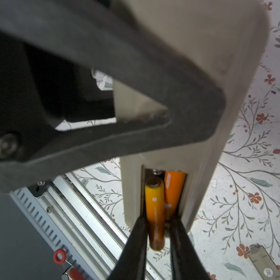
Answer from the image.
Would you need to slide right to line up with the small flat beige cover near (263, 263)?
Yes
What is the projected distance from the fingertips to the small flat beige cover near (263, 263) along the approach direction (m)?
0.056 m
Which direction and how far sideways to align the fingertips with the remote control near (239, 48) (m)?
Right by 0.023 m
